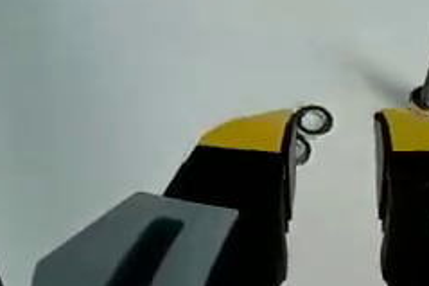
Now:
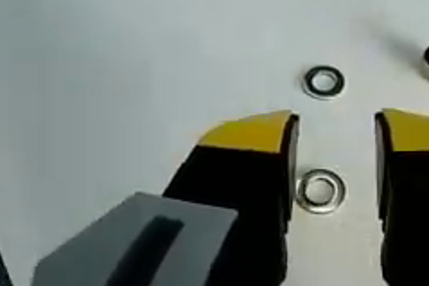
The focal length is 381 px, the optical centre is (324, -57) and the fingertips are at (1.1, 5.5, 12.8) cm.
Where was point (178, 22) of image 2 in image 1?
[171, 58]
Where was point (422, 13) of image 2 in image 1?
[409, 54]
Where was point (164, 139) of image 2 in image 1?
[156, 167]
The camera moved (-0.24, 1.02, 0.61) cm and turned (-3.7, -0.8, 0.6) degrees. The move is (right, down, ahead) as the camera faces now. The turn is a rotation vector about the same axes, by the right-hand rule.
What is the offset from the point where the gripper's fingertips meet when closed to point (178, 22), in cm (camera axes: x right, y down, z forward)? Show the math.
Same point in image 1: (171, 58)
Lens distortion: too large to triangulate
Depth by eye ≈ 19.3 cm
Right of the camera ≈ -7.9 cm
Down from the camera ≈ 4.3 cm
Offset = (right, down, depth) - fingertips = (-7.9, 4.3, 19.3) - (1.1, 5.5, 12.8) = (-9.0, -1.2, 6.5) cm
Between the fingers? no
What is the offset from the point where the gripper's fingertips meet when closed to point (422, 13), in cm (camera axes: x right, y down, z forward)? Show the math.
Same point in image 1: (409, 54)
Lens distortion: too large to triangulate
Depth by eye ≈ 19.9 cm
Right of the camera ≈ 5.3 cm
Down from the camera ≈ 3.8 cm
Offset = (right, down, depth) - fingertips = (5.3, 3.8, 19.9) - (1.1, 5.5, 12.8) = (4.2, -1.7, 7.1) cm
Between the fingers? no
